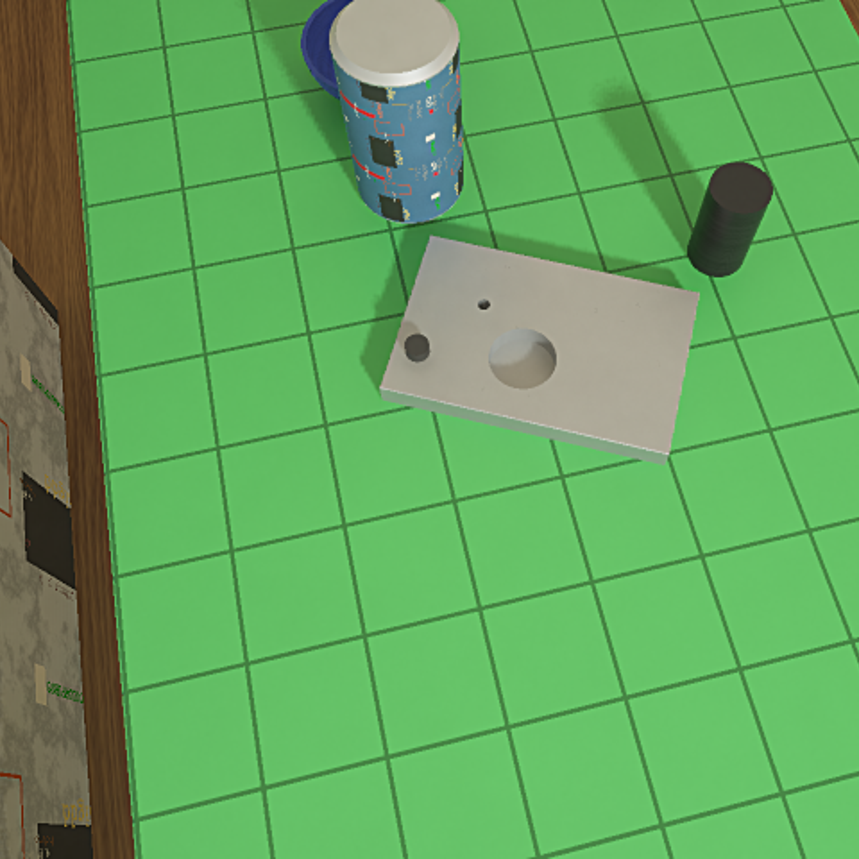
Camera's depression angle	66 degrees
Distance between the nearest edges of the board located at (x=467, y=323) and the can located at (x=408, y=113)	0.018 meters
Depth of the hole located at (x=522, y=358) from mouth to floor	0.013 meters
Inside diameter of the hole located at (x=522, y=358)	0.038 meters
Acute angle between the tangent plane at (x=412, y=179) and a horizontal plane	90 degrees
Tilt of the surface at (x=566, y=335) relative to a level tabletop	0 degrees
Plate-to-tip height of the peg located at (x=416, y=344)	0.007 meters
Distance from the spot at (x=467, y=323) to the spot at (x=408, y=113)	0.116 meters
